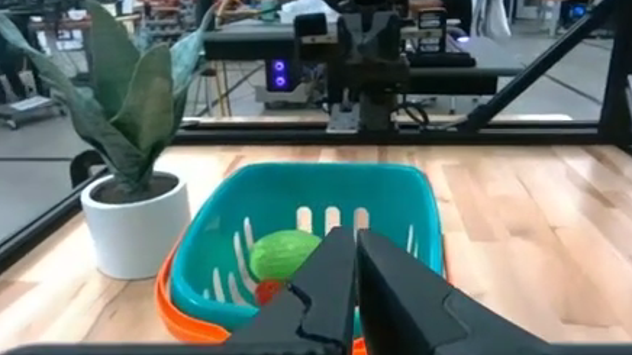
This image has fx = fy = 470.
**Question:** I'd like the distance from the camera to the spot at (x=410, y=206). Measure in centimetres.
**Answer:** About 42 cm from the camera.

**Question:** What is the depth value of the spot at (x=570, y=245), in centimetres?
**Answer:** It's about 51 cm away.

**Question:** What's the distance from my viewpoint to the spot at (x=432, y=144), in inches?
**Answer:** 31 in.

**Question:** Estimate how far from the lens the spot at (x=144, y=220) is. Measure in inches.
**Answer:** 17 in.

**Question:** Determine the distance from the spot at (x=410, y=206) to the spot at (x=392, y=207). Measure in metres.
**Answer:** Somewhere around 0.03 m.

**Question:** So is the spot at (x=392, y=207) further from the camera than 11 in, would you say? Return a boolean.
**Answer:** True

